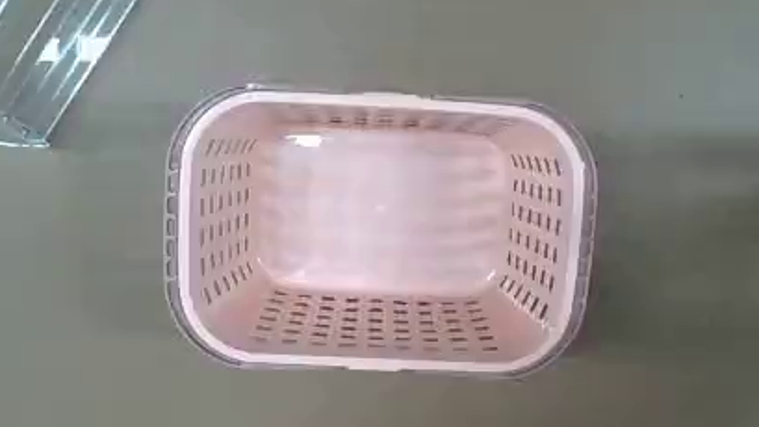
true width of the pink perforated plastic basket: 199 mm
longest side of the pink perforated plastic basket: 303 mm
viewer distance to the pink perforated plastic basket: 677 mm
